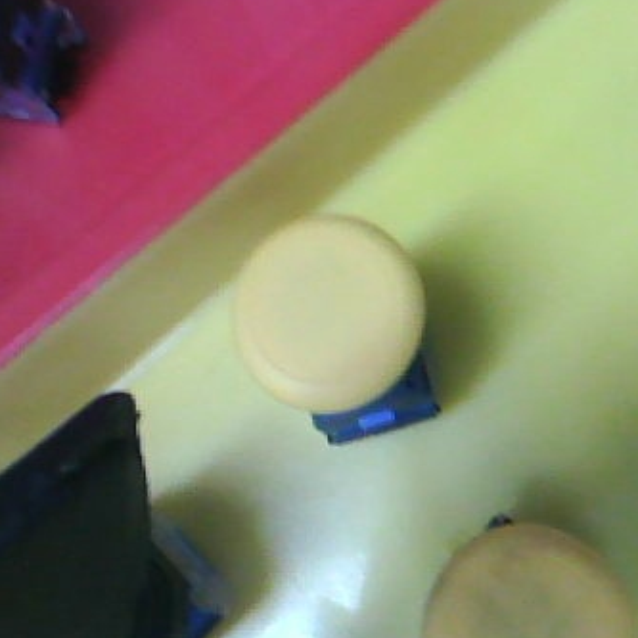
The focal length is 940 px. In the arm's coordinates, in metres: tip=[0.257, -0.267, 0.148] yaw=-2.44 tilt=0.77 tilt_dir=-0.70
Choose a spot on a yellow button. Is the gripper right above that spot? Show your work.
Yellow button: pixel (326, 292)
Going straight down, the gripper lands at: (523, 522)
Gap right in the image ≈ -0.029 m
Gap up in the image ≈ 0.038 m
Image right, in the arm's axes = (cos(yaw), sin(yaw)) = (cos(-2.44), sin(-2.44)) = (-0.764, -0.645)
Image up, in the arm's axes = (-sin(yaw), cos(yaw)) = (0.645, -0.764)
Move = gap right × image right + gap up × image up = -0.029 × (-0.764, -0.645) + 0.038 × (0.645, -0.764) = (0.047, -0.010) m
New position = tip + move = (0.257, -0.267) + (0.047, -0.010) = (0.304, -0.277) m
Distance to move = √(0.047² + (-0.010)²) = 0.048 m
Lined up (within 0.02 m)? 0.048 ≥ 0.02, so no
